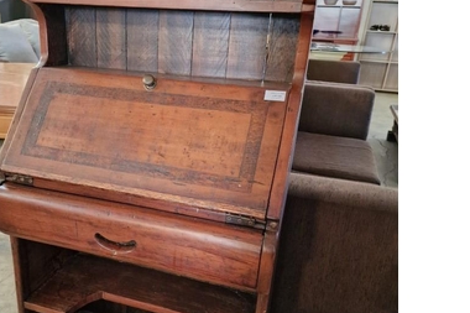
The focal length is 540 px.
Which has more distance from the camera: the antique wooden bureau or the sofa cushion at pixel column 334, row 157?
the sofa cushion
I'm wondering how far the upper shelf at pixel column 170, row 1 is from the antique wooden bureau at pixel column 156, row 137.
0.32 meters
depth from camera for the upper shelf at pixel column 170, row 1
1.25 meters
Give me a length estimate for the drop-front writing lid.
0.66 meters
What's the camera's distance to the drop-front writing lid?
1.33 meters
